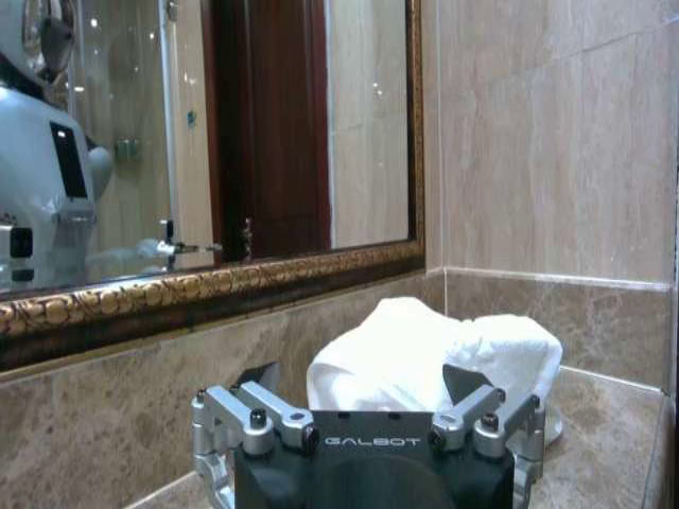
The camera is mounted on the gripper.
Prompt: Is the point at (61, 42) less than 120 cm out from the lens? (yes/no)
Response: Yes.

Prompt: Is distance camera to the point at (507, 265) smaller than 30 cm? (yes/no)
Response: No.

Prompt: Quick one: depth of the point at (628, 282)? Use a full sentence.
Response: The camera sees the point at (628, 282) at a depth of 54.4 cm.

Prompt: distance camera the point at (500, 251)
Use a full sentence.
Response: As far as I can tell, the point at (500, 251) is 69.6 cm from the camera.

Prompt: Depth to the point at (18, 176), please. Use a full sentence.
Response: The z-distance from the camera to the point at (18, 176) is 77.3 cm.

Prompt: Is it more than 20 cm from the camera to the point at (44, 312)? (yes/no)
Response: Yes.

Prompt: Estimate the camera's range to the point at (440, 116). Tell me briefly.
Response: The depth of the point at (440, 116) is 76.9 cm.

